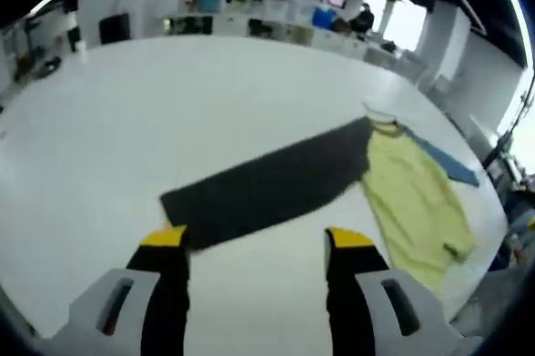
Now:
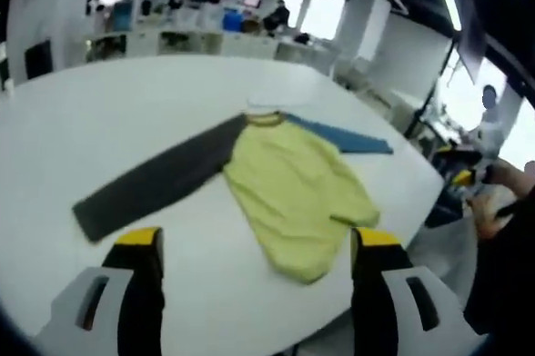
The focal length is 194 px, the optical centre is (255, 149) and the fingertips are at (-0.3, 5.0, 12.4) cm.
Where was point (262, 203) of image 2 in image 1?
[395, 222]
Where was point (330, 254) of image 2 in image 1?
[439, 284]
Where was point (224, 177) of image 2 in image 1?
[363, 187]
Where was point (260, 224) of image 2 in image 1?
[393, 244]
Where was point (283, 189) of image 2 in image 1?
[411, 209]
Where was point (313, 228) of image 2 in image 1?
[431, 255]
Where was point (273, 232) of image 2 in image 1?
[402, 254]
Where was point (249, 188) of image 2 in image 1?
[386, 203]
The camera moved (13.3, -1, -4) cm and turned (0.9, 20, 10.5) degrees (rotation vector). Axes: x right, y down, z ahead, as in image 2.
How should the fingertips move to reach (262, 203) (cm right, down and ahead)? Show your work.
Same point in image 1: (395, 222)
Lens distortion: too large to triangulate
Depth by eye ≈ 32.6 cm
Right of the camera ≈ 1.2 cm
Down from the camera ≈ 9.5 cm
From the fingertips = (right, down, depth) - fingertips = (1.2, 9.5, 32.6) - (-0.3, 5.0, 12.4) = (1.5, 4.5, 20.2) cm
If I closed now, would that point be between the fingertips? no
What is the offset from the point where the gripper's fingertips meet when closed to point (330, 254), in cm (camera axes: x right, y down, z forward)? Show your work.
Same point in image 1: (439, 284)
Lens distortion: too large to triangulate
Depth by eye ≈ 27.1 cm
Right of the camera ≈ 12.6 cm
Down from the camera ≈ 17.7 cm
From the fingertips = (right, down, depth) - fingertips = (12.6, 17.7, 27.1) - (-0.3, 5.0, 12.4) = (12.9, 12.7, 14.7) cm
If I closed now, would that point be between the fingertips? no
